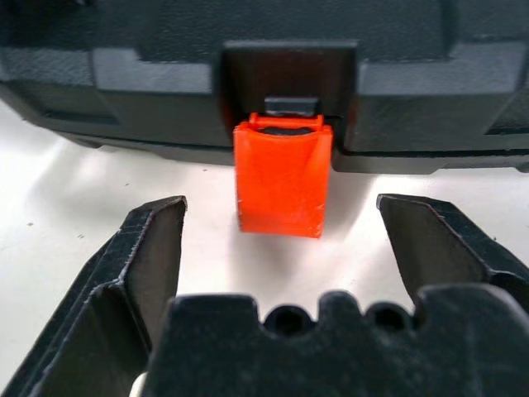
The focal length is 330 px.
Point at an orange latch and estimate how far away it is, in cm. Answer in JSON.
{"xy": [282, 152], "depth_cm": 9.2}
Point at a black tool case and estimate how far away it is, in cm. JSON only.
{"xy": [416, 82], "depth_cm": 7.7}
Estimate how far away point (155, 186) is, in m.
0.142
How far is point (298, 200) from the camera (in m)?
0.099
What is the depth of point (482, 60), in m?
0.074
